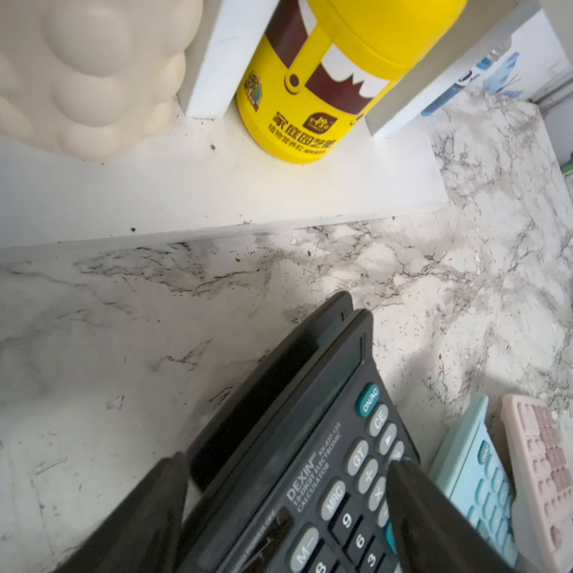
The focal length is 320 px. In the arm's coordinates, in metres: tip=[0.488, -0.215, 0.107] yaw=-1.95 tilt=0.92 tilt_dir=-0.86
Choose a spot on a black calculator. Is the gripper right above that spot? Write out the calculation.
Black calculator: at (319, 446)
Going straight down, the gripper lands at: (260, 465)
Error right in the image ~ 0.036 m
Error up in the image ~ 0.002 m
Image right, in the arm's axes = (cos(yaw), sin(yaw)) = (cos(-1.95), sin(-1.95)) = (-0.370, -0.929)
Image up, in the arm's axes = (-sin(yaw), cos(yaw)) = (0.929, -0.370)
Move = error right * image right + error up * image up = 0.036 * (-0.370, -0.929) + 0.002 * (0.929, -0.370) = (-0.011, -0.034) m
New position = tip + move = (0.488, -0.215) + (-0.011, -0.034) = (0.477, -0.249) m
Length of the move = sqrt((-0.011)**2 + (-0.034)**2) = 0.036 m
Lined up (within 0.02 m)? 0.036 >= 0.02, so no
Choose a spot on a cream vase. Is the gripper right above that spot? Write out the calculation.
Cream vase: at (60, 74)
Going straight down, the gripper lands at: (260, 465)
Error right in the image ~ -0.077 m
Error up in the image ~ 0.114 m
Image right, in the arm's axes = (cos(yaw), sin(yaw)) = (cos(-1.95), sin(-1.95)) = (-0.370, -0.929)
Image up, in the arm's axes = (-sin(yaw), cos(yaw)) = (0.929, -0.370)
Move = error right * image right + error up * image up = -0.077 * (-0.370, -0.929) + 0.114 * (0.929, -0.370) = (0.134, 0.029) m
New position = tip + move = (0.488, -0.215) + (0.134, 0.029) = (0.622, -0.186) m
Length of the move = sqrt(0.134**2 + 0.029**2) = 0.137 m
Lined up (within 0.02 m)? 0.137 >= 0.02, so no
